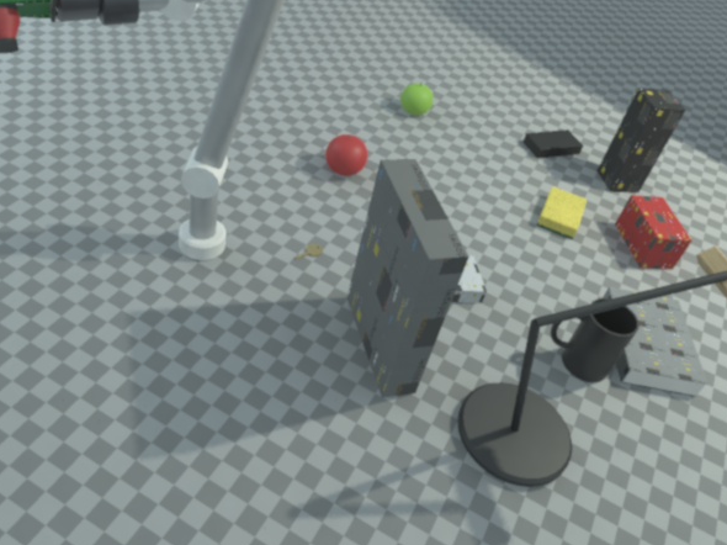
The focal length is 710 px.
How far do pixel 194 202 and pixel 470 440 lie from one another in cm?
54.6

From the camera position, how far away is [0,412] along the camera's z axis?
908 mm

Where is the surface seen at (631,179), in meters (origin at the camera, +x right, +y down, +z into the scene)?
(0.563, -0.197, 1.510)

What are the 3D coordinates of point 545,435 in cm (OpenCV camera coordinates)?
(25.6, 23.0, 102.5)

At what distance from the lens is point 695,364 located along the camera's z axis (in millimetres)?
1159

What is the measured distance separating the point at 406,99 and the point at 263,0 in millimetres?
743

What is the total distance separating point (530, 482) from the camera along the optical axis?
0.972 m

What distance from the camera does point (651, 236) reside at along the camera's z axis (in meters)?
1.328

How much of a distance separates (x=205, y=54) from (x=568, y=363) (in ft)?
3.542

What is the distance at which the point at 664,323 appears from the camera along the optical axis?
1.214m

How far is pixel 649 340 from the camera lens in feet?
3.864

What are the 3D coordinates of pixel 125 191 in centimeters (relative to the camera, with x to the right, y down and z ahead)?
(-43.0, -14.5, 124.9)

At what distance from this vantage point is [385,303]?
39.23 inches

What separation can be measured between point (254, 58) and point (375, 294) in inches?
14.60

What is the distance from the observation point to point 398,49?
1825mm

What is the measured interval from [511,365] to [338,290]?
0.301m

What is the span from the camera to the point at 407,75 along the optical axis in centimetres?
173.4
